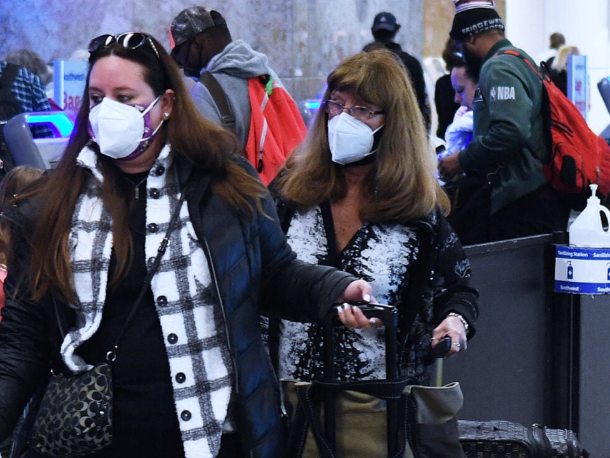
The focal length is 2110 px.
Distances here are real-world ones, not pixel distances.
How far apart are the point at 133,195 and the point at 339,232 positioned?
0.64 metres

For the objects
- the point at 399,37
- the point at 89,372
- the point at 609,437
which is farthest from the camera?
the point at 399,37

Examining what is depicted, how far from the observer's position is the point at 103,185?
14.0 feet

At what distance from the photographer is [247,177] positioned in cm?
435

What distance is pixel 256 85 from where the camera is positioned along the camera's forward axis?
7814 mm

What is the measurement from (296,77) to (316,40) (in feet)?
1.45

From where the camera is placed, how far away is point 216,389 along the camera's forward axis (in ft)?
13.5

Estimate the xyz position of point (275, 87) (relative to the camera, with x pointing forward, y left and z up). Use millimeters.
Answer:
(7926, 109, 527)

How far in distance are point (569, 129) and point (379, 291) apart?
12.5 feet

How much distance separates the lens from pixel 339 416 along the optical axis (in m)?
4.21

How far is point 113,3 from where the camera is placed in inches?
703

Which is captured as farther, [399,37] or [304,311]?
[399,37]

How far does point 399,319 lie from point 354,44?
1289cm

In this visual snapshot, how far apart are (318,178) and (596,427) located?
13.4 feet

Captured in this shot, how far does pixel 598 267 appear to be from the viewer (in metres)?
7.94

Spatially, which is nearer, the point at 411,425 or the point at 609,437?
the point at 411,425

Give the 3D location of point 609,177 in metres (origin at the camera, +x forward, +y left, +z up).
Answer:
(8.60, -1.24, 0.21)

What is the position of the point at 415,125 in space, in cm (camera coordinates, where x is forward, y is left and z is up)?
(477, -25, 23)

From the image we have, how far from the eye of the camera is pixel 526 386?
26.3 feet

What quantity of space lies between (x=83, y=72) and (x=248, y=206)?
30.6 ft

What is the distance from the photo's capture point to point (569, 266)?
26.2 feet

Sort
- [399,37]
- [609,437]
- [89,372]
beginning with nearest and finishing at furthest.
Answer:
[89,372] → [609,437] → [399,37]

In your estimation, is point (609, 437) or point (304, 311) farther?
point (609, 437)
